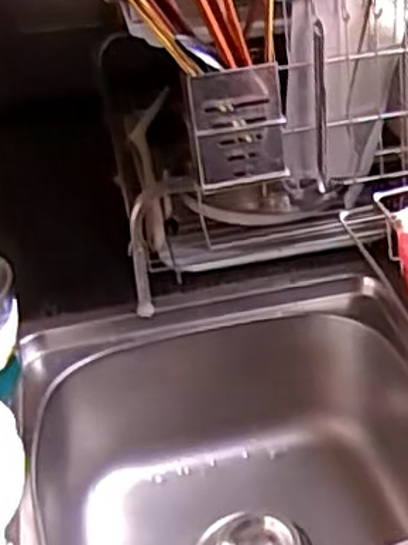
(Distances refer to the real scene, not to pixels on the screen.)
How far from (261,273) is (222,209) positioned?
0.083 metres

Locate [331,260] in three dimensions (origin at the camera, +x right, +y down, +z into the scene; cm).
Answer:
(14.1, -1.4, 94.8)

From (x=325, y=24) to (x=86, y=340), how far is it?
40.6cm

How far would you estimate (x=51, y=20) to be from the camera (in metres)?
1.384

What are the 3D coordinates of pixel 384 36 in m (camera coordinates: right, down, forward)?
(0.163, -0.213, 0.748)

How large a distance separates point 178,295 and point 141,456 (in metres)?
0.178

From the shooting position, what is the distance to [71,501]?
2.971 ft

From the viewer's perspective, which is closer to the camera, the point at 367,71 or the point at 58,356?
the point at 367,71

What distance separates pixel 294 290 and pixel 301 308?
2.2 centimetres

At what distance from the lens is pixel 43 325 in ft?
2.955

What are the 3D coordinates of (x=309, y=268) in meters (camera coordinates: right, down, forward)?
(0.117, -0.004, 0.945)

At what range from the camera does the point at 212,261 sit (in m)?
0.951

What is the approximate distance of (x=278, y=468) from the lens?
0.965 metres

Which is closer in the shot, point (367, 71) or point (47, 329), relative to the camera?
point (367, 71)

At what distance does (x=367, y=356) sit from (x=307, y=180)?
0.929ft

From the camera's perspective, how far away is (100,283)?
1.430 m

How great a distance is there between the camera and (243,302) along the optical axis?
92.9 centimetres

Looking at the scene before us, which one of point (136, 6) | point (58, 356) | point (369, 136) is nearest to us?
point (136, 6)

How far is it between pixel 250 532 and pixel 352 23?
0.505 meters

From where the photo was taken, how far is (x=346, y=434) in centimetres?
95.1

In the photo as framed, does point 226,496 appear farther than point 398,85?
Yes

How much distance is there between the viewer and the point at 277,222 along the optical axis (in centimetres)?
95.0

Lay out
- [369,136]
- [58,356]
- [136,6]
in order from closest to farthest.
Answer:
[136,6], [369,136], [58,356]
